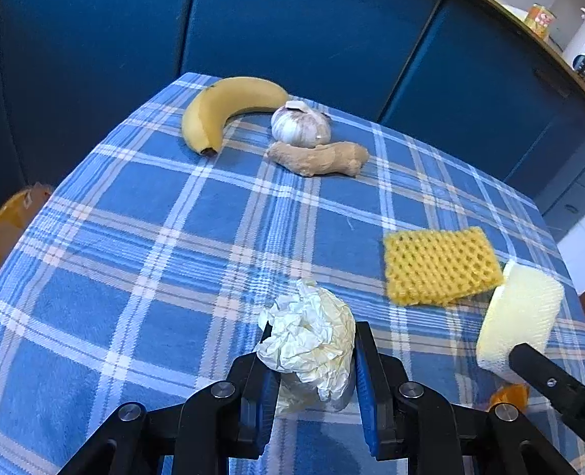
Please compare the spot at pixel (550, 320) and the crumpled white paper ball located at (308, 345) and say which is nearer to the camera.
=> the crumpled white paper ball located at (308, 345)
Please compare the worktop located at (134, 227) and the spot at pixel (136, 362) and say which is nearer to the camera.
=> the spot at pixel (136, 362)
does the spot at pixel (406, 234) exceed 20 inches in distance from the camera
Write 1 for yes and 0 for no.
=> 0
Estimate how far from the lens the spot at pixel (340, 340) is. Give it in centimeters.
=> about 10 centimeters
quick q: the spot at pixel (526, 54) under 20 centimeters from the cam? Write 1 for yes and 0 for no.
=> 0
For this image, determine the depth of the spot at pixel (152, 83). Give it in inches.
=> about 17 inches
